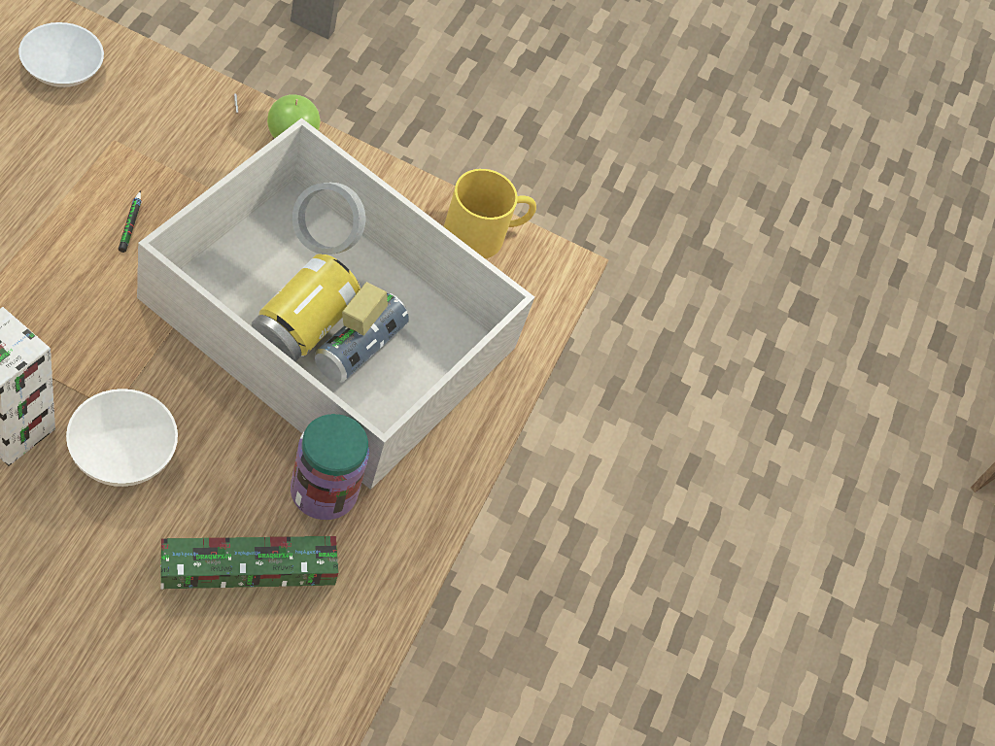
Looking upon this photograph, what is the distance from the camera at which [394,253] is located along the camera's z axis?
213.9cm

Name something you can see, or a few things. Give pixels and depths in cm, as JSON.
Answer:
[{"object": "jar", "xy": [329, 466], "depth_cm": 181.8}]

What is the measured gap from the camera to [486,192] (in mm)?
2186

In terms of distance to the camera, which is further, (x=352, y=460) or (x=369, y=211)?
(x=369, y=211)

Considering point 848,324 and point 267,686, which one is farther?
point 848,324

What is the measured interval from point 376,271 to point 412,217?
0.11 m

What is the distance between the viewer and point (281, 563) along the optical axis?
1.84 meters

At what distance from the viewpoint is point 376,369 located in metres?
2.05

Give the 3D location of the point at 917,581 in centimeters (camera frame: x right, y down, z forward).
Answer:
(82.7, 41.0, 309.6)

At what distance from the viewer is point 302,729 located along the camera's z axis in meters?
1.78

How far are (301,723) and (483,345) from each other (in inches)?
20.03

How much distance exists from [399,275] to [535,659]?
98.2 centimetres

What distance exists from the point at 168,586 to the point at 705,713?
1.33m

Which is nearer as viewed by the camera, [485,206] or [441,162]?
[485,206]

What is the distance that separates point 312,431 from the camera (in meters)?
1.84

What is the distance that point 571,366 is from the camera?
10.500 feet

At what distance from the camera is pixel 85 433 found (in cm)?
190.2

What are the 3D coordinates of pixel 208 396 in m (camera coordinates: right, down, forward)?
(-0.364, 0.030, 1.979)
